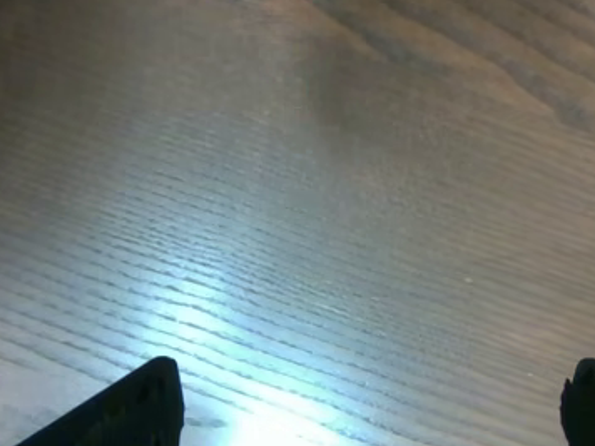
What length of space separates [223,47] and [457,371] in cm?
18.4

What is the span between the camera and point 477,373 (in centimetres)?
25.7

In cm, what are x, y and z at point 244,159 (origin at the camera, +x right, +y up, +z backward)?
(-2.2, 2.8, -24.3)

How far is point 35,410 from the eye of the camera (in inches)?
10.43

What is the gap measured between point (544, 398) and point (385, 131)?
154 millimetres

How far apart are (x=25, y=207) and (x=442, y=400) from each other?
0.207m

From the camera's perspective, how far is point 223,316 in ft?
0.836

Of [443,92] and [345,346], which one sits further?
[345,346]

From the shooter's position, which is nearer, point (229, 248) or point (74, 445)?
point (74, 445)

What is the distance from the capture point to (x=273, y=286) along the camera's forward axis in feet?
0.826

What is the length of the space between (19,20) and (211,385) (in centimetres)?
17.7

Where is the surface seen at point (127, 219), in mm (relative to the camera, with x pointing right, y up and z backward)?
(-73, 2, -249)

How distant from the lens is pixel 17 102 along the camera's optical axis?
242 millimetres

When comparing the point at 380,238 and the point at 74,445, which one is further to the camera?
the point at 380,238

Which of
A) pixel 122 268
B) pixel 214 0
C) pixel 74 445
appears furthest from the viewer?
pixel 122 268

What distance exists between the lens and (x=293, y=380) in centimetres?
25.9

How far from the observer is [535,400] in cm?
25.8

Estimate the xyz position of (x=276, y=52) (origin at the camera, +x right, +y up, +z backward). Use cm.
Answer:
(-0.9, 7.4, -23.4)

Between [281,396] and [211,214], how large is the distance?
0.300 feet

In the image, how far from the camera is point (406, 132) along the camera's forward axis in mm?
238

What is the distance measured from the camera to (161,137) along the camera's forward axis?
0.795ft

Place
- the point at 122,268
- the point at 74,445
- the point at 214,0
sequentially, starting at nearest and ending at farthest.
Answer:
the point at 74,445 < the point at 214,0 < the point at 122,268

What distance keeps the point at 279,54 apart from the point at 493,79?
0.315ft
